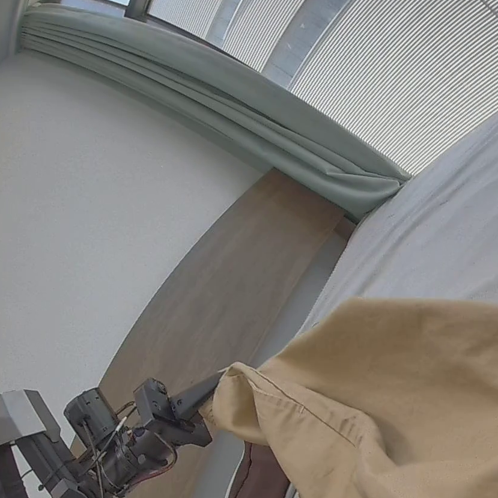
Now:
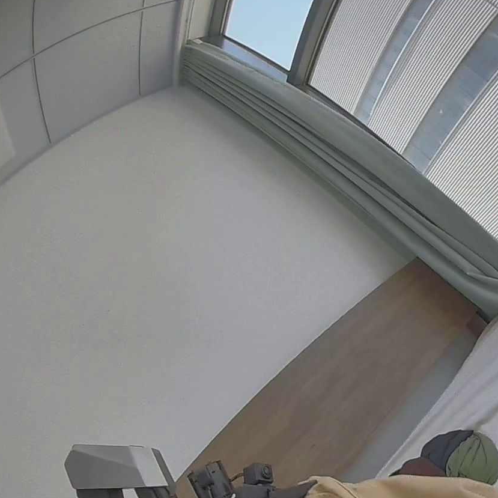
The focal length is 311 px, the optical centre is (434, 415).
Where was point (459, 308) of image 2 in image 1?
[324, 213]
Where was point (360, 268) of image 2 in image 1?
[214, 189]
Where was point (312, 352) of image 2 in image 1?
[172, 285]
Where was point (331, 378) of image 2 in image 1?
[197, 306]
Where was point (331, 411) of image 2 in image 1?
[203, 341]
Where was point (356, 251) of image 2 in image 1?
[207, 172]
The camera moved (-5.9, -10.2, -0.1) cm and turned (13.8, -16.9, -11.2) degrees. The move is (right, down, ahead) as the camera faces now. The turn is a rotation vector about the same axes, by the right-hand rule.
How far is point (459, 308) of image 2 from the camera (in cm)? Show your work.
Same point in image 1: (324, 213)
Lens distortion: too large to triangulate
Depth: about 142.0 cm
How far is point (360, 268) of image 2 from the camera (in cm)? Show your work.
Same point in image 1: (214, 189)
Lens distortion: too large to triangulate
Depth: about 129.4 cm
